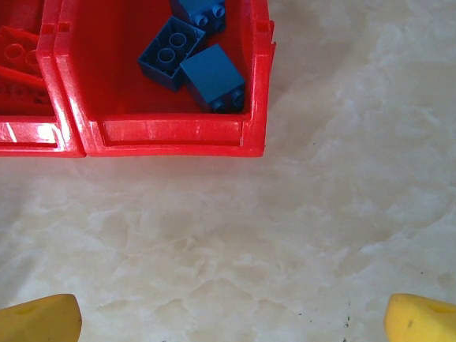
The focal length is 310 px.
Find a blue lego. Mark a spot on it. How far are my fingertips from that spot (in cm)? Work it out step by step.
Where the fingertips would meet: at (233, 310), depth ≈ 9.3 cm
Blue lego: at (179, 39), depth ≈ 24.0 cm
Ahead = object depth - fingertip depth = 24.0 - 9.3 = 14.7 cm
Right of the fingertips ≈ -4.1 cm
Down from the fingertips ≈ -15.4 cm
Distance = √(ahead² + right² + down²) = √(14.7² + (-4.1)² + (-15.4)²) = 21.7 cm
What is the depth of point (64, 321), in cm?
8.6
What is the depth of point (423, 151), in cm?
23.7
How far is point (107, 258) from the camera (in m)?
0.22
